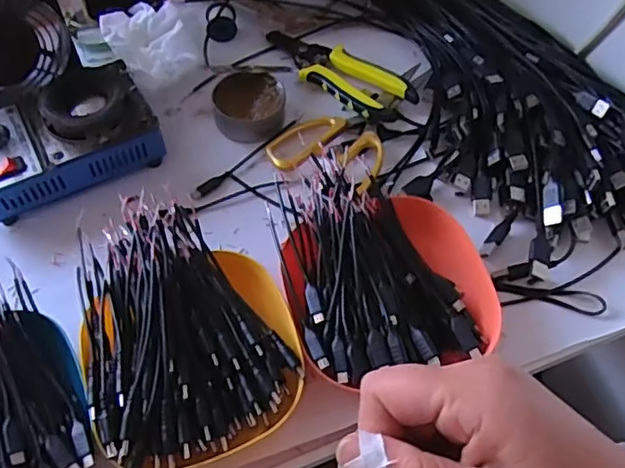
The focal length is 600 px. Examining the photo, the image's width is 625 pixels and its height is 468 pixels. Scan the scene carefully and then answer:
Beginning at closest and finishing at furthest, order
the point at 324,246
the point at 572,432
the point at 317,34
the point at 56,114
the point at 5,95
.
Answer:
the point at 572,432 → the point at 324,246 → the point at 56,114 → the point at 5,95 → the point at 317,34

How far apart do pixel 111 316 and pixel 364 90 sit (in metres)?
0.300

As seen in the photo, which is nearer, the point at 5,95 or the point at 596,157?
the point at 596,157

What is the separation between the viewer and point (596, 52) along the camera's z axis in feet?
1.777

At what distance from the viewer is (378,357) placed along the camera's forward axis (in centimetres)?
37.6

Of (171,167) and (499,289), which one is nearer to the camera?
(499,289)

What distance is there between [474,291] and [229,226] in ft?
0.628

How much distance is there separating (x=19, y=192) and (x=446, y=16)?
16.44 inches

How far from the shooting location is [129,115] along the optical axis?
0.483 meters

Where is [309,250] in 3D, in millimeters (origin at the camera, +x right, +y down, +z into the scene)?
(-2, 12, 426)

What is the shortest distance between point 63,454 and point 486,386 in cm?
25.0

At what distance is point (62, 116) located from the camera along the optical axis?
46.5cm

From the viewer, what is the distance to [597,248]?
458 mm

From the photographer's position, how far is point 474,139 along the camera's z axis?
0.495 metres

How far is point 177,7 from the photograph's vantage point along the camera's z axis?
1.795 feet

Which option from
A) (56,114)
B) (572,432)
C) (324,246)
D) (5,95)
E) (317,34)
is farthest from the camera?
(317,34)

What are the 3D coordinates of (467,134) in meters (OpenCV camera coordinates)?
(0.124, -0.080, 0.485)

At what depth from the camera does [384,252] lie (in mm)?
413

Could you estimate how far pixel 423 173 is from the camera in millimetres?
499

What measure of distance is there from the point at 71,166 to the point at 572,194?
386 mm

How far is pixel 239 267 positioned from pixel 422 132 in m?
0.208

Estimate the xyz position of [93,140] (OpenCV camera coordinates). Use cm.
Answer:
(-17.6, -7.5, 47.6)

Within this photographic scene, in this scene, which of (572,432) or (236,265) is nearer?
(572,432)
